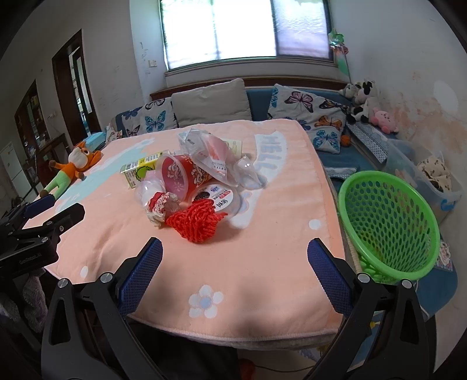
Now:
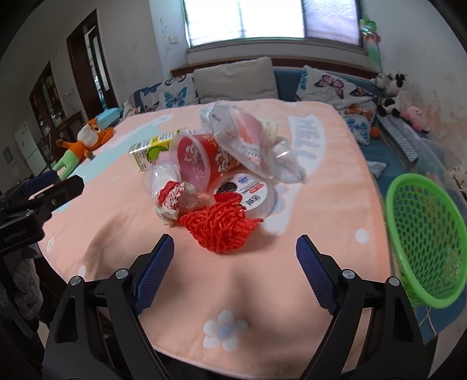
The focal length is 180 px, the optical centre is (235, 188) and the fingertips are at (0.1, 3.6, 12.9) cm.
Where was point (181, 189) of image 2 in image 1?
[166, 197]
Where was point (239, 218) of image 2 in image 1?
[209, 213]
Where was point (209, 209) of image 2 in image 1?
[188, 208]
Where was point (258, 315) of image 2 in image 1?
[231, 287]
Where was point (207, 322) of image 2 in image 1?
[191, 296]
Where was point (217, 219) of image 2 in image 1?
[193, 214]
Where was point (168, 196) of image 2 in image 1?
[157, 203]
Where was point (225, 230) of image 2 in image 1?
[200, 221]
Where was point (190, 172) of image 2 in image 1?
[173, 186]
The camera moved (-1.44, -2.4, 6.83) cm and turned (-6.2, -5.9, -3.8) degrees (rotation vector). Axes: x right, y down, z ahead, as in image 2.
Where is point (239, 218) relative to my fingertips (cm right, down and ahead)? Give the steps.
In image 1: (209, 213)
Lens distortion: small
With the camera's turn undone = (209, 213) rotated by (6.2, 5.9, 3.8) degrees = (227, 192)
Shift in y = 192 − 218 = -26 px
Pixels from centre = 192 − 188 = 4 px
Depth = (focal length × move down − pixels from centre × move ahead) / shift = (180 × (-2.4) − 4 × 6.83) / (-26) = (-432 − 27.32) / (-26) = -459.32 / (-26) = 17.7 cm
Right of the camera = (x − centre x) × depth / focal length = (239 − 235) × 17.7 / 180 = 0.4 cm
Down from the camera = (y − centre y) × depth / focal length = (218 − 188) × 17.7 / 180 = 3.0 cm
From the fingertips = (right, down, depth) − fingertips = (0.4, 3.0, 17.7) − (0.1, 3.6, 12.9) = (0.3, -0.6, 4.8) cm
Would closing now pinch that exact spot? no
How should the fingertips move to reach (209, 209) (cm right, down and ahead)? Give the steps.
In image 1: (188, 208)
Lens distortion: small
With the camera's turn undone = (188, 208) rotated by (6.2, 5.9, 3.8) degrees = (207, 186)
Shift in y = 186 − 209 = -23 px
Pixels from centre = 186 − 188 = -2 px
Depth = (focal length × move down − pixels from centre × move ahead) / shift = (180 × (-2.4) − (-2) × 6.83) / (-23) = (-432 − (-13.66)) / (-23) = -418.34 / (-23) = 18.2 cm
Right of the camera = (x − centre x) × depth / focal length = (209 − 235) × 18.2 / 180 = -2.6 cm
Down from the camera = (y − centre y) × depth / focal length = (209 − 188) × 18.2 / 180 = 2.1 cm
From the fingertips = (right, down, depth) − fingertips = (-2.6, 2.1, 18.2) − (0.1, 3.6, 12.9) = (-2.7, -1.5, 5.3) cm
Would closing now pinch that exact spot? no
